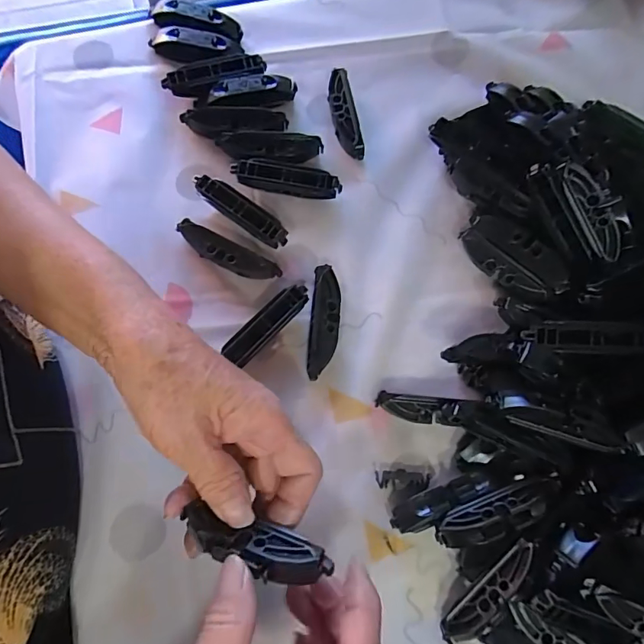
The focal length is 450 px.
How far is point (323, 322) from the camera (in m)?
0.31
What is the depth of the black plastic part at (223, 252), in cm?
33.0
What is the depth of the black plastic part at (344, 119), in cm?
36.1
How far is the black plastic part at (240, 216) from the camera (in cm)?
33.7
